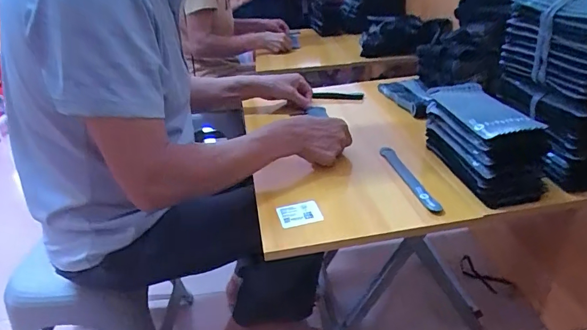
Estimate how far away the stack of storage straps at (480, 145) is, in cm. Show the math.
Edges: (426, 112), (544, 183)
Physical size ~ 22.0 cm
Size in the image = sqrt((544 - 426)**2 + (183 - 112)**2) = 138 px
Focal length ~ 400 px
Distance from the camera = focal length * physical size / size in the image = 400 * 22.0 / 138 = 63.8 cm
